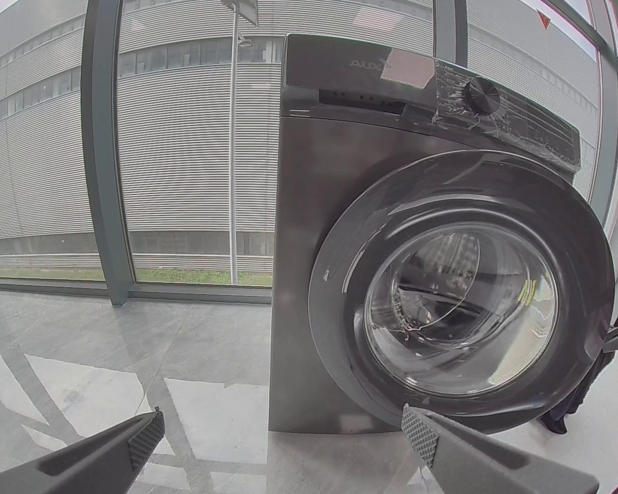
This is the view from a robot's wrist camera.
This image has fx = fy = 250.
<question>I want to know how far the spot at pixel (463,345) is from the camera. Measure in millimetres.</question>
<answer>around 465 mm</answer>
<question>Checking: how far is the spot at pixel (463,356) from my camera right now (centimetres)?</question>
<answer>around 46.2 cm</answer>
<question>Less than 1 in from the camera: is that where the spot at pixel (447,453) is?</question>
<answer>no</answer>
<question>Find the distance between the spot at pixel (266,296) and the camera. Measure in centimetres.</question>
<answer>around 119.0 cm</answer>
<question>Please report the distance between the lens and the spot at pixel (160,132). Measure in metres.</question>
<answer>around 0.962 m</answer>
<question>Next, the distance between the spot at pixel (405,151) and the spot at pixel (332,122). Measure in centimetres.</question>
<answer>around 11.2 cm</answer>
